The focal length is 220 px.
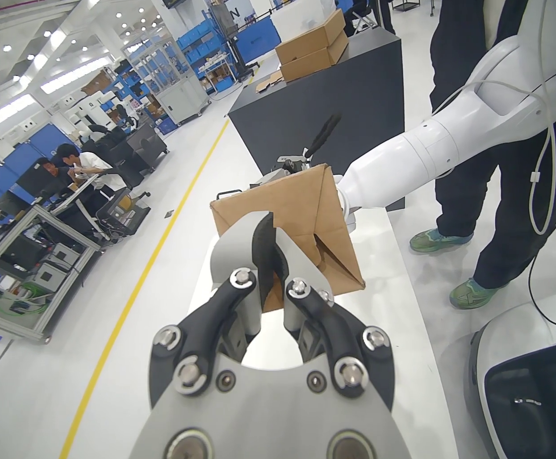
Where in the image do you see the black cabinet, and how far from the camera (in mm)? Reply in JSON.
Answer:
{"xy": [343, 91], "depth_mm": 851}

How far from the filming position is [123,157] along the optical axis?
3.550m

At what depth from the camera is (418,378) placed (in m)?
0.332

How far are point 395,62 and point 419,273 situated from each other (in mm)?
936

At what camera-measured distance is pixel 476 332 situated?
0.744 meters

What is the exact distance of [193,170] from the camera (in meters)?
3.161

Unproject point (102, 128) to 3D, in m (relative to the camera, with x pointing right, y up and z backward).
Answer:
(-2.908, 1.675, -3.320)

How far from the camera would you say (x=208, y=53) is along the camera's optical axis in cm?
490.9

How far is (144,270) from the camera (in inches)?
79.76

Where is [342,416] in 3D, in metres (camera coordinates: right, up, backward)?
(0.016, -0.046, -0.050)

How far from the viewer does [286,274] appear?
0.343ft

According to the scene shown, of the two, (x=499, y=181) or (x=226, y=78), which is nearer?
(x=499, y=181)

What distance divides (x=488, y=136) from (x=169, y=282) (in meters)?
1.997

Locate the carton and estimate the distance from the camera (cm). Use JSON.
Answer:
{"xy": [303, 203], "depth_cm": 13.4}

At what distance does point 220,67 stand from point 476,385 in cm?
686.6

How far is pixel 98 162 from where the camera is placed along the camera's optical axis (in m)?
2.565

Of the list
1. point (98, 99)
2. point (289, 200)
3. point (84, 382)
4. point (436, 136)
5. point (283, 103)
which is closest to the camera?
point (289, 200)

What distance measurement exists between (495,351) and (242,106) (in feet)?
4.135

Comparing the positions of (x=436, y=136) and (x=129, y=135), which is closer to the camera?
(x=436, y=136)
